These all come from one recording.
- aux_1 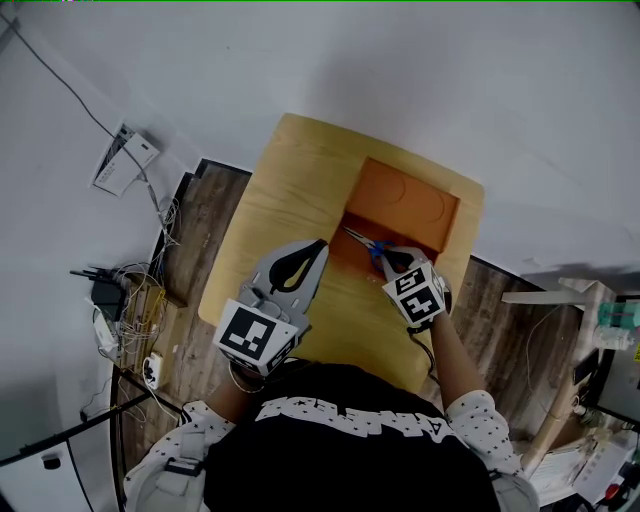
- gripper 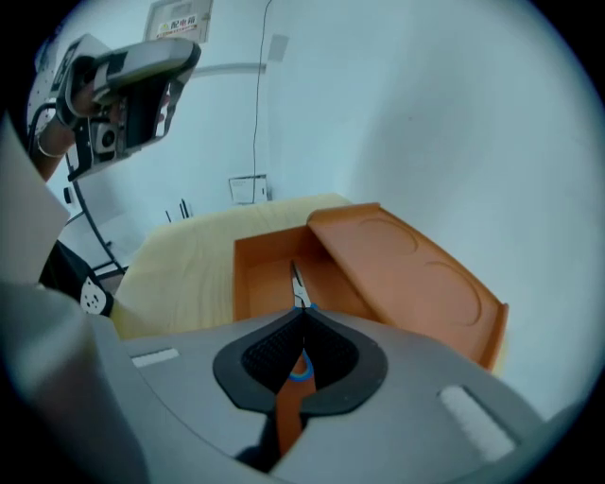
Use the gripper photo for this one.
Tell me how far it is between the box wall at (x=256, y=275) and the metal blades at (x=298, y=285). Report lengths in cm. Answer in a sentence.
They're about 6.4 cm apart.
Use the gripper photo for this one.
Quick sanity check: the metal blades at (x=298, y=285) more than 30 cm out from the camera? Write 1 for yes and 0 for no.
0
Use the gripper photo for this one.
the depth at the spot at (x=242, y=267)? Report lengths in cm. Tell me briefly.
Somewhere near 18.2 cm.
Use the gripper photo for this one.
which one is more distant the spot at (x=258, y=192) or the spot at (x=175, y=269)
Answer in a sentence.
The spot at (x=258, y=192) is further.
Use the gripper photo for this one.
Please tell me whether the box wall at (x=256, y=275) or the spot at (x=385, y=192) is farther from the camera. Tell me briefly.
Probably the spot at (x=385, y=192).
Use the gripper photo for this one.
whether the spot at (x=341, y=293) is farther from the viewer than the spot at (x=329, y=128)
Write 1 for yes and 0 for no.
0
